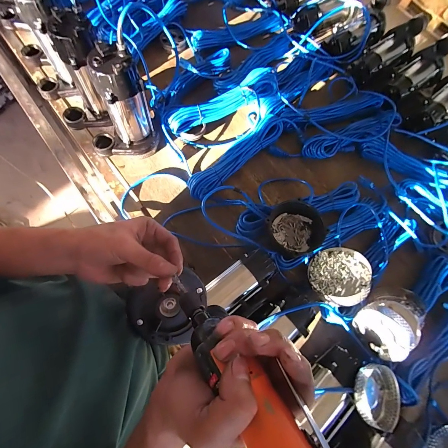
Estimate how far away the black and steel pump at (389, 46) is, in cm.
82.8
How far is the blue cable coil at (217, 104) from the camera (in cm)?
73.1
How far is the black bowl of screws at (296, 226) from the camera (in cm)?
60.1
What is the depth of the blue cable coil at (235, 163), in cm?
70.4
